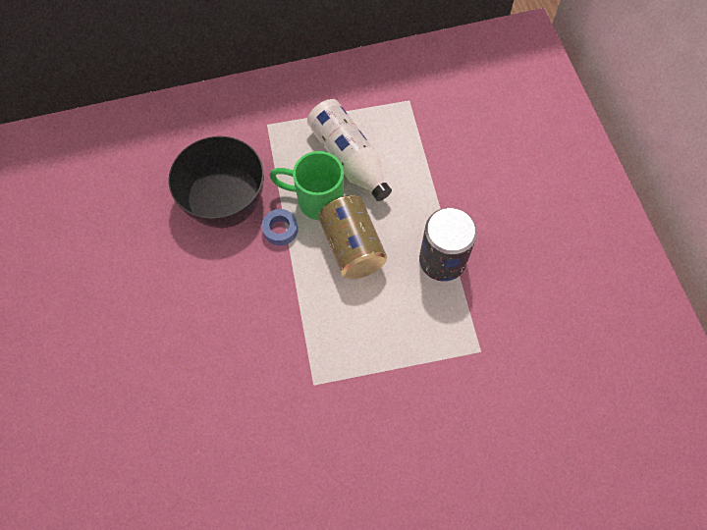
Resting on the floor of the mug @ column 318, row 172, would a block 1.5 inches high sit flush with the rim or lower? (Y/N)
Y
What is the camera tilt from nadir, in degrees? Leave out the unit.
23
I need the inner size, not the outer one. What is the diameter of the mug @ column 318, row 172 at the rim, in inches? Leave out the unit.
2.7
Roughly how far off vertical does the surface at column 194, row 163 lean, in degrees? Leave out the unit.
16
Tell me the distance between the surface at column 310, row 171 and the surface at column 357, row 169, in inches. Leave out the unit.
3.0
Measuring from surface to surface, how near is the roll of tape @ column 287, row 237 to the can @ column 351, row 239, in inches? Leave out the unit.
1.4
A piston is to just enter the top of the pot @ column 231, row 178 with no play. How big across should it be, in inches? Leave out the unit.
5.6
